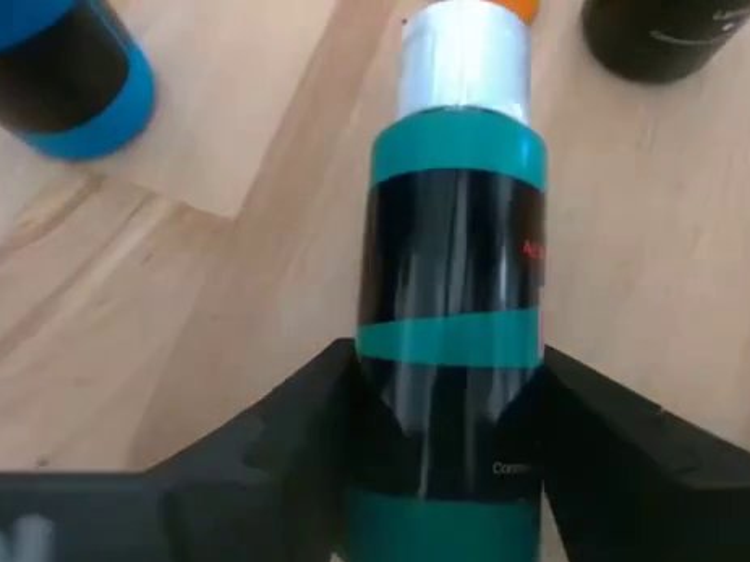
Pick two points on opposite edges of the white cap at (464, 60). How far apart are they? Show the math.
True span ≈ 2.4 cm
Opposite edges: (403, 58), (527, 63)
Apparent span = sqrt((527 - 403)^2 + (63 - 58)^2) = 124 px
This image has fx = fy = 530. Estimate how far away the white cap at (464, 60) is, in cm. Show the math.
Distance = focal length * true span / apparent span = 530 * 2.4 / 124 = 10.3 cm
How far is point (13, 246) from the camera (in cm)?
11.5
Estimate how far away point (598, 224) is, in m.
0.119
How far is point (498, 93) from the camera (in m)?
0.094
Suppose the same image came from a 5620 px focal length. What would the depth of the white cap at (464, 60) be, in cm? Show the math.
Distance = focal length * true span / apparent span = 5620 * 2.4 / 124 = 108.8 cm
